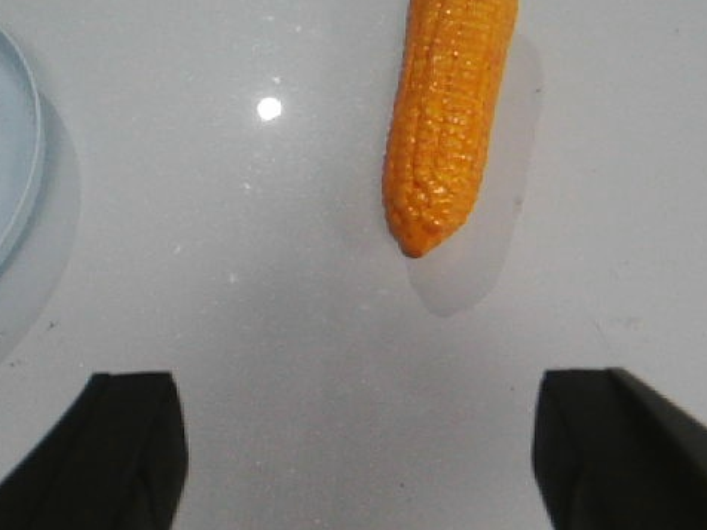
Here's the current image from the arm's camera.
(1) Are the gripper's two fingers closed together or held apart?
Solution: They are held apart.
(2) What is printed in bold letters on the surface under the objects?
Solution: Nothing; the surface is plain.
(3) I'd like to know which is nearer the camera: the surface at [186, 184] or the surface at [404, 523].
Solution: the surface at [404, 523]
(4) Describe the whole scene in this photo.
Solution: An orange ear of corn, likely a toy, lies on a pale grey, slightly speckled surface near the top of the view. Part of a round, pale dish-like object shows at the left edge, and two dark gripper fingers reach in from the bottom corners. A small bright spot of reflected light shines on the surface.
(5) Determine whether the corn located at [450, 91] is positioned at a distance of less than 100 mm from the camera. (Y/N)
Solution: N
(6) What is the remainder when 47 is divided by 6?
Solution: The remainder is 5.
